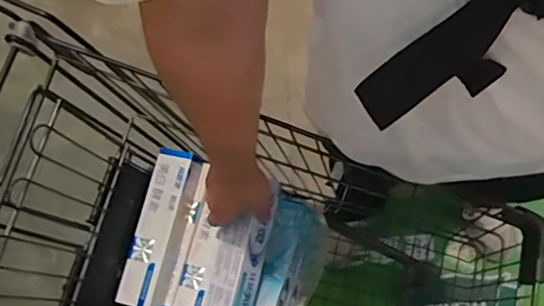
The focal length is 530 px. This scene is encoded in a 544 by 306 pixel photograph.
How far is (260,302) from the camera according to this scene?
0.793 metres

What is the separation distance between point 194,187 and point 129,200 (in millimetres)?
94

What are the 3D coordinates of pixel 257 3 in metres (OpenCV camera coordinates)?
(-0.010, -0.113, 0.413)

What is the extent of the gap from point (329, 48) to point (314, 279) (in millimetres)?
536

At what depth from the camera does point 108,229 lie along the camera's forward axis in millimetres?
747

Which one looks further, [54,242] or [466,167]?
[54,242]

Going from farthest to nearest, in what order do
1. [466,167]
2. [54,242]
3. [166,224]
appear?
1. [166,224]
2. [54,242]
3. [466,167]

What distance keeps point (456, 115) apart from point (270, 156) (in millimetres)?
400

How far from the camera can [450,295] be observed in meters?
1.141

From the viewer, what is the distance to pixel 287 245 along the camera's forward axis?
811 millimetres

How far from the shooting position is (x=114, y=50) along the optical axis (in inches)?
61.58

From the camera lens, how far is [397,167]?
58.7cm

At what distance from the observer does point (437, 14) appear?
0.327 metres

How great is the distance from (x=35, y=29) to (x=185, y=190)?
0.289 meters

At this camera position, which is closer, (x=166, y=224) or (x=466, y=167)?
(x=466, y=167)

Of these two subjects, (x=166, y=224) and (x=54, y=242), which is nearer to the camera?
(x=54, y=242)

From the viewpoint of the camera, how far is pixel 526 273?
2.069 ft

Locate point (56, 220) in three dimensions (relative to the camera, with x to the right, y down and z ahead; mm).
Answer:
(-268, 86, 691)

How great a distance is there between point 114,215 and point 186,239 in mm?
110

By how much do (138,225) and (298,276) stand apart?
267 mm

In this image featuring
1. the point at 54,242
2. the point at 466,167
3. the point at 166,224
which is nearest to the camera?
the point at 466,167

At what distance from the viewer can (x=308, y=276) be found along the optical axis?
2.914 feet

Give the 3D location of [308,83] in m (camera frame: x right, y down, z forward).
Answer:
(0.040, -0.073, 0.567)
